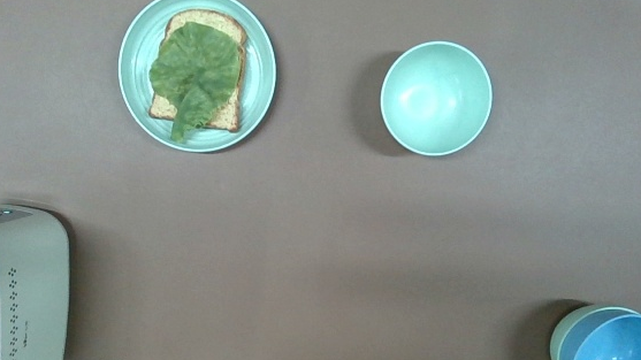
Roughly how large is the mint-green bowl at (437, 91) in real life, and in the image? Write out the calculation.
Physical span: about 13.7 cm
Opposite edges: (436, 41), (436, 155)
Span in pixels = 155 - 41 = 114 px
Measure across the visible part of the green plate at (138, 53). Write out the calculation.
Physical span: about 19.9 cm
Opposite edges: (119, 70), (275, 70)
Span in pixels = 275 - 119 = 156 px
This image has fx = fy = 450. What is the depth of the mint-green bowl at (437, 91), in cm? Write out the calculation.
Depth = focal length * physical span / span in pixels = 450 * 13.7 / 114 = 54.1 cm
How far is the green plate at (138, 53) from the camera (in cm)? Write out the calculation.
Depth = focal length * physical span / span in pixels = 450 * 19.9 / 156 = 57.4 cm
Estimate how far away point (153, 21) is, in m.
0.562
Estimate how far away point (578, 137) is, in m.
0.597
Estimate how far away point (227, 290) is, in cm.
63.1
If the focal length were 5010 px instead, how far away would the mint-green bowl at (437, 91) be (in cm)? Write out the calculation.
Depth = focal length * physical span / span in pixels = 5010 * 13.7 / 114 = 602.1 cm
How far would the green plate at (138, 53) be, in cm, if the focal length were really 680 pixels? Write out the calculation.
Depth = focal length * physical span / span in pixels = 680 * 19.9 / 156 = 86.7 cm
